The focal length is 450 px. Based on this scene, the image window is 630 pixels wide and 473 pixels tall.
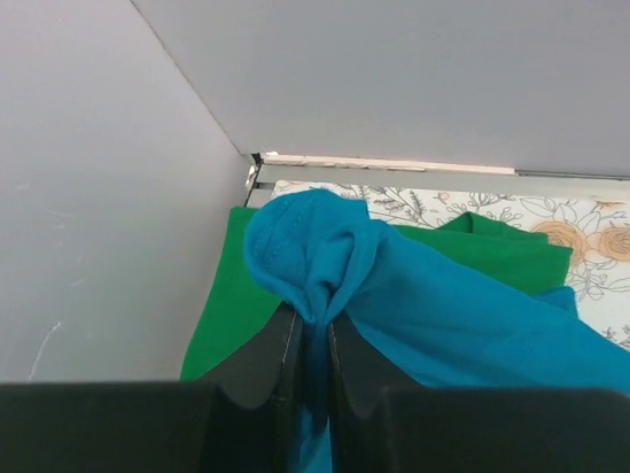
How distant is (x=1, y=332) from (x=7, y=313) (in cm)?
1.0

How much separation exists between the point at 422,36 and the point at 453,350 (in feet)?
0.68

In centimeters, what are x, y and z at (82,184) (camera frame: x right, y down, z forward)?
(-14.8, -3.3, 28.6)

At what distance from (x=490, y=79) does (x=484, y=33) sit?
37 mm

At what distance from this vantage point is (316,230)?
0.14m

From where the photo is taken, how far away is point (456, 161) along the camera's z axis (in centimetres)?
38.2

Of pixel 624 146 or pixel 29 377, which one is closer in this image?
pixel 29 377

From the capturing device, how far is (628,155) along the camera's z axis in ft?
1.06

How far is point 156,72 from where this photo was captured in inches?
13.49

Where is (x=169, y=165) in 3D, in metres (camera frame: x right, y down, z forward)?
(-0.117, -0.056, 0.362)

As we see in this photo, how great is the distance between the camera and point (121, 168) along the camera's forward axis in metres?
0.32

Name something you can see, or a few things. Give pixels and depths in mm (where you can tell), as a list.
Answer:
- green shirt (225, 317): 344 mm
- wall (75, 201): 282 mm
- teal-blue shirt (452, 317)

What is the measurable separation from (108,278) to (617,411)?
324 mm

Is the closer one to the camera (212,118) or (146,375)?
(146,375)

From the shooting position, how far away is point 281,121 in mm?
396

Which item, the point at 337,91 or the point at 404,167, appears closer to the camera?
the point at 337,91

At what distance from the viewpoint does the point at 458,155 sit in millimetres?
375

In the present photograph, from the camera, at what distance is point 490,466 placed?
2.9cm
